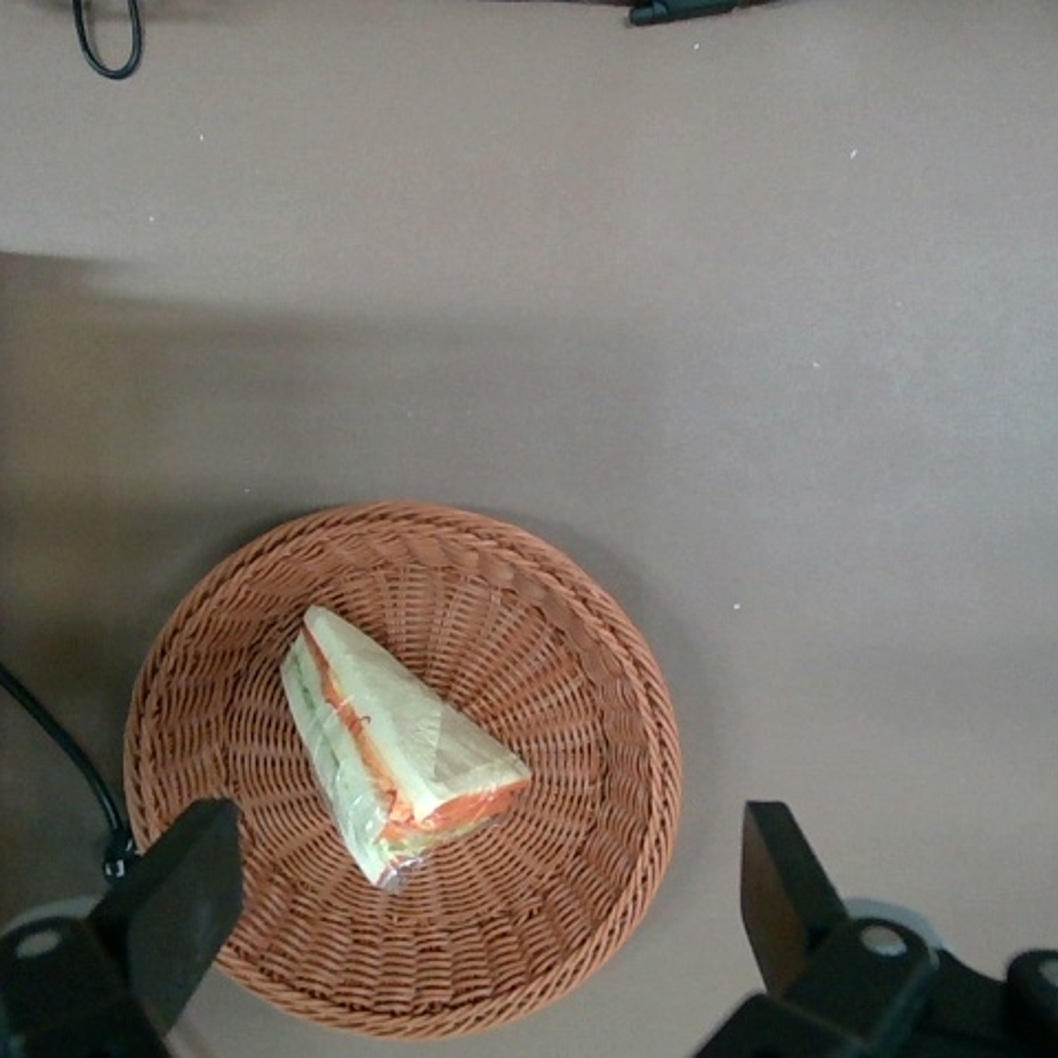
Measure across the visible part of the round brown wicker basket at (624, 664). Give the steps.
Physical size ≈ 29.2 cm
Edges: (261, 537), (556, 1000)
Size in the image = √((556 − 261)² + (1000 − 537)²) = 549 px
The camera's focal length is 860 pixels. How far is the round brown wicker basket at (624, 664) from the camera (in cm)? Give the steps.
Distance = focal length × physical size / size in the image = 860 × 29.2 / 549 = 45.7 cm
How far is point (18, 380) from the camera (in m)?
0.477
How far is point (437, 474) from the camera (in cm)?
48.1
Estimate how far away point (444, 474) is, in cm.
48.1
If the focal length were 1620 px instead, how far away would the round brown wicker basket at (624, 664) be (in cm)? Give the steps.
Distance = focal length × physical size / size in the image = 1620 × 29.2 / 549 = 86.2 cm
